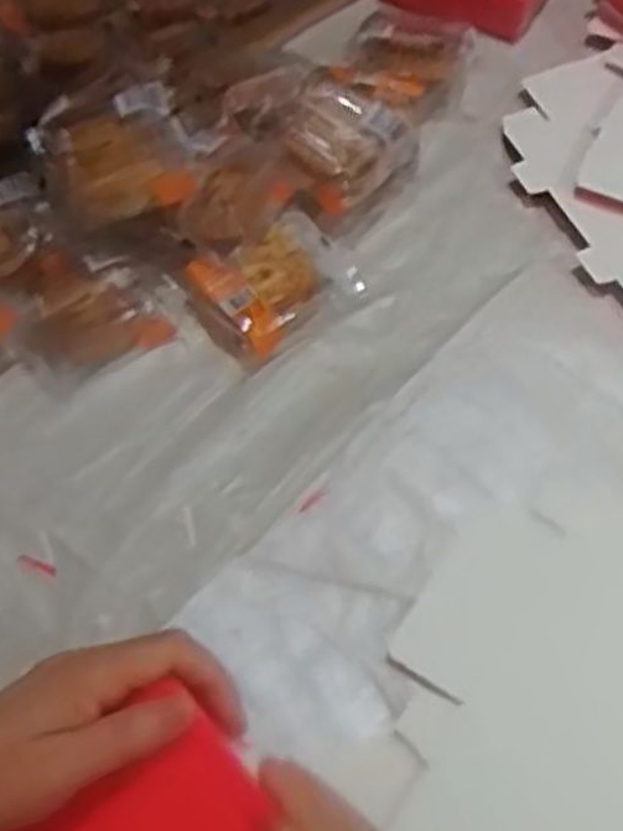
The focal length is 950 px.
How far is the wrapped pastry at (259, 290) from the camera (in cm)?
68.0
